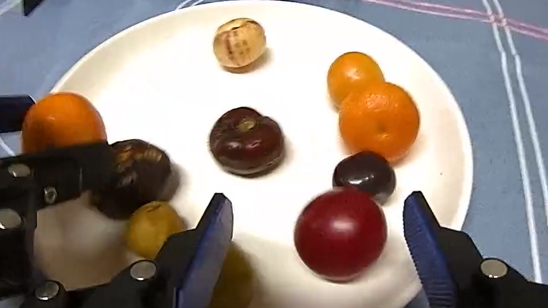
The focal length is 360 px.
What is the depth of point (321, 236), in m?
0.133
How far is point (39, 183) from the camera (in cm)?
8.4
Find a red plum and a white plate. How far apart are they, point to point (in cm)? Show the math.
Red plum: pixel (340, 232), depth ≈ 13.2 cm
White plate: pixel (441, 101), depth ≈ 20.8 cm
Difference across the image ≈ 8.3 cm
Depth difference = 20.8 − 13.2 = 7.6 cm
Total distance = √(difference across the image² + depth difference²) = √(8.3² + 7.6²) = 11.3 cm
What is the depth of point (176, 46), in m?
0.255
